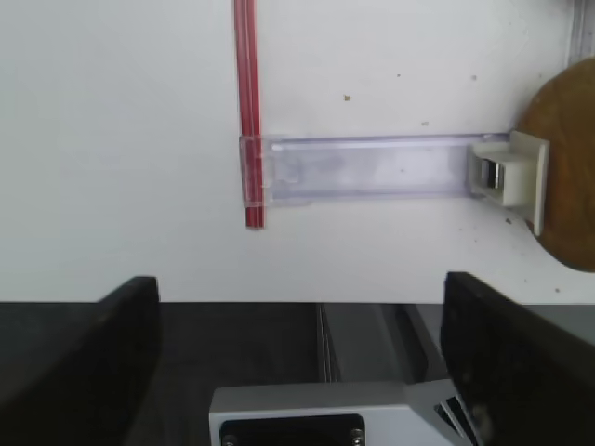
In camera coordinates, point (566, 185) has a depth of 19.3 centimetres.
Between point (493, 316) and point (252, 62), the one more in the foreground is point (493, 316).
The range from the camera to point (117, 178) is 25.5 centimetres.
